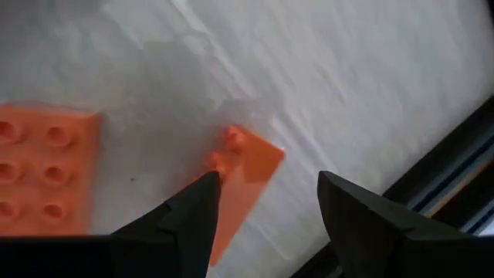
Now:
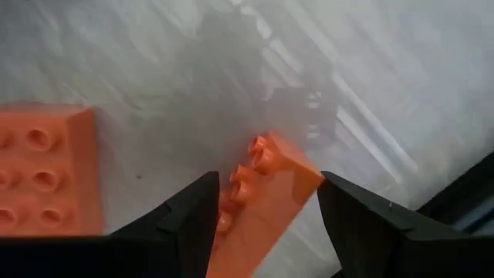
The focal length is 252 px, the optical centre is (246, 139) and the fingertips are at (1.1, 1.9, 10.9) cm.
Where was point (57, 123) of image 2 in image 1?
[77, 123]
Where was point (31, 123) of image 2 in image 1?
[53, 121]
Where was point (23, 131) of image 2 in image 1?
[44, 128]
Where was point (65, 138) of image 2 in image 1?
[81, 137]
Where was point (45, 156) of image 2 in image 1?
[58, 153]
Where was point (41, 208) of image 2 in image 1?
[45, 203]
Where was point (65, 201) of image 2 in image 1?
[70, 197]
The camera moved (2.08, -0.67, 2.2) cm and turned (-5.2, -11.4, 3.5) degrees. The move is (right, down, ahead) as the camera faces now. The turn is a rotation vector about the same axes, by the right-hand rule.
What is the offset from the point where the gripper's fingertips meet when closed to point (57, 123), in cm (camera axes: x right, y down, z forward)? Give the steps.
In image 1: (77, 123)
Lens distortion: small
With the camera's turn undone = (77, 123) rotated by (5.2, 11.4, -3.5) degrees = (140, 111)
Parallax in x = 140 - 57 = 83 px
Pixels from centre = 140 - 246 = -106 px
Depth = (focal length · move right - pixels from centre · move ahead) / parallax = (252 · 2.08 - (-106) · 2.2) / 83 = (524.16 - (-233.2)) / 83 = 757.36 / 83 = 9.1 cm
Right of the camera ≈ -7.0 cm
Down from the camera ≈ -0.6 cm
From the fingertips = (right, down, depth) - fingertips = (-7.0, -0.6, 9.1) - (1.1, 1.9, 10.9) = (-8.1, -2.5, -1.8) cm
Would the fingertips close on that exact spot? no
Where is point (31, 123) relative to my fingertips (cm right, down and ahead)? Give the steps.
In image 1: (53, 121)
Lens distortion: small
With the camera's turn undone = (53, 121) rotated by (5.2, 11.4, -3.5) degrees = (120, 110)
Parallax in x = 120 - 31 = 89 px
Pixels from centre = 120 - 246 = -126 px
Depth = (focal length · move right - pixels from centre · move ahead) / parallax = (252 · 2.08 - (-126) · 2.2) / 89 = (524.16 - (-277.2)) / 89 = 801.36 / 89 = 9.0 cm
Right of the camera = (x - centre x) · depth / focal length = (31 - 246) · 9.0 / 252 = -7.7 cm
Down from the camera = (y - centre y) · depth / focal length = (123 - 139) · 9.0 / 252 = -0.6 cm
From the fingertips = (right, down, depth) - fingertips = (-7.7, -0.6, 9.0) - (1.1, 1.9, 10.9) = (-8.8, -2.5, -1.9) cm
Would the fingertips close on that exact spot? no
